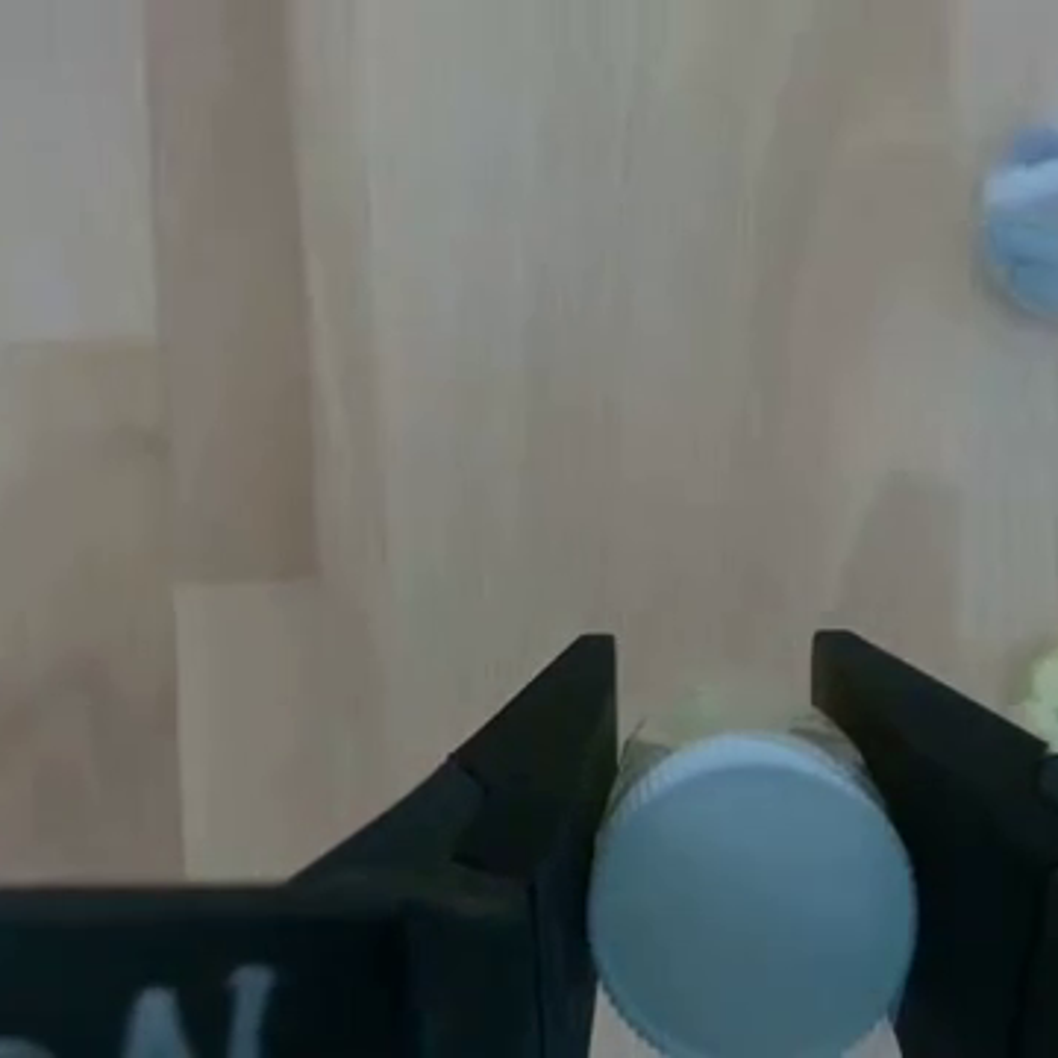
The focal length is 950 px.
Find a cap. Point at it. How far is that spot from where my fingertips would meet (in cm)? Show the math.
Where the fingertips would meet: at (707, 685), depth ≈ 10.9 cm
Cap: at (753, 871), depth ≈ 7.4 cm
Ahead = object depth − fingertip depth = 7.4 − 10.9 = -3.5 cm
Right of the fingertips ≈ 0.0 cm
Down from the fingertips ≈ 0.8 cm
Straight-line distance = √(ahead² + right² + down²) = √((-3.5)² + 0.0² + 0.8²) = 3.6 cm
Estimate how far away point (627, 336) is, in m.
0.152
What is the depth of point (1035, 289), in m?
0.151
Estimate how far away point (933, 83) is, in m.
0.153
